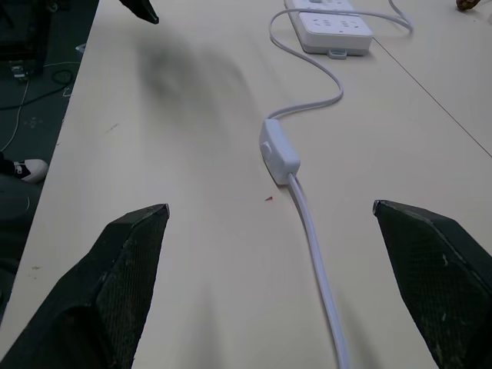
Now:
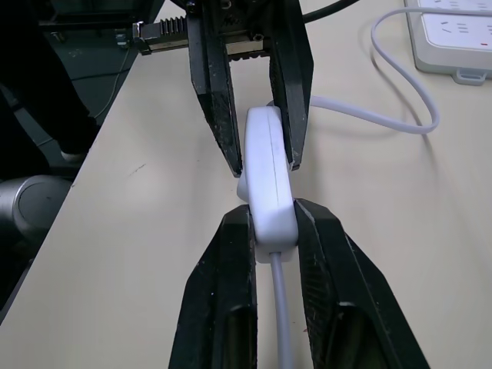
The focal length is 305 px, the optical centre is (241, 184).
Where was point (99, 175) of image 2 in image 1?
[78, 136]
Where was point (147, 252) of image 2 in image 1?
[138, 178]
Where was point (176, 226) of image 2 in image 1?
[156, 159]
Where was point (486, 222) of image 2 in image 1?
[362, 131]
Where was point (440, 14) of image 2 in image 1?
[310, 13]
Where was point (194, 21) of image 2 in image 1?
out of view
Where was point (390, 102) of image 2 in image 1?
[291, 71]
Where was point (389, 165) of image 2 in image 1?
[298, 107]
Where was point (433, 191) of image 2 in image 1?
[328, 118]
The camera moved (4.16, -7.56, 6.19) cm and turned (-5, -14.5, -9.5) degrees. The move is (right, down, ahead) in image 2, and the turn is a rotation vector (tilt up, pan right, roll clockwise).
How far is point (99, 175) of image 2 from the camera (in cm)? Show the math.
In image 1: (78, 136)
Lens distortion: small
With the camera's turn undone = (78, 136) rotated by (5, 14.5, 9.5) degrees = (176, 95)
Shift in y = 95 - 175 = -80 px
Pixels from centre = 95 - 184 = -89 px
Depth = (focal length * move down - pixels from centre * move ahead) / shift = (305 * (-7.56) - (-89) * 6.19) / (-80) = (-2305.8 - (-550.91)) / (-80) = -1754.89 / (-80) = 21.9 cm
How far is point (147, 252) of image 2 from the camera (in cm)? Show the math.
In image 1: (138, 178)
Lens distortion: small
With the camera's turn undone = (138, 178) rotated by (5, 14.5, 9.5) degrees = (223, 142)
Shift in y = 142 - 252 = -110 px
Pixels from centre = 142 - 184 = -42 px
Depth = (focal length * move down - pixels from centre * move ahead) / shift = (305 * (-7.56) - (-42) * 6.19) / (-110) = (-2305.8 - (-259.98)) / (-110) = -2045.82 / (-110) = 18.6 cm
